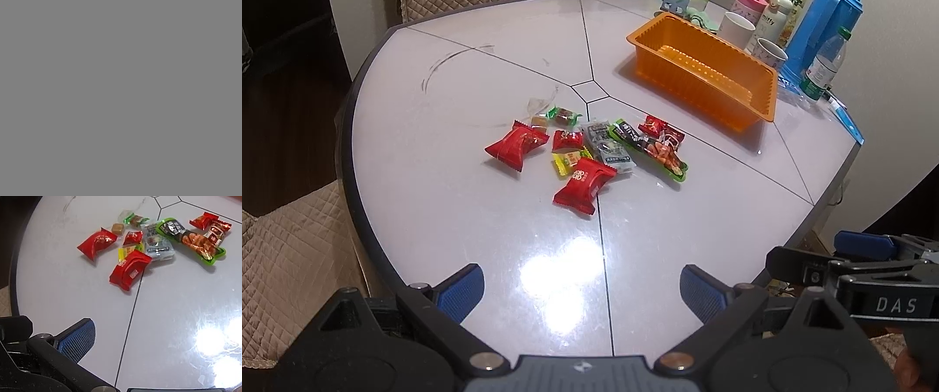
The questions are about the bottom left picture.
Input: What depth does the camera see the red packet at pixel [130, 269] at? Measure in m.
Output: 0.38 metres
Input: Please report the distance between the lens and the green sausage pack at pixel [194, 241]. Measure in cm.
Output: 36 centimetres
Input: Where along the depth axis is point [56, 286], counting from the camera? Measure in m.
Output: 0.46 metres
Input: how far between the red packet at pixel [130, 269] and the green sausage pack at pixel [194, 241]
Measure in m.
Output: 0.11 metres
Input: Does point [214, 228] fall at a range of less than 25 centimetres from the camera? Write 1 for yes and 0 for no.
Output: 0
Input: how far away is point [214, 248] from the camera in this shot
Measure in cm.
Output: 35 centimetres
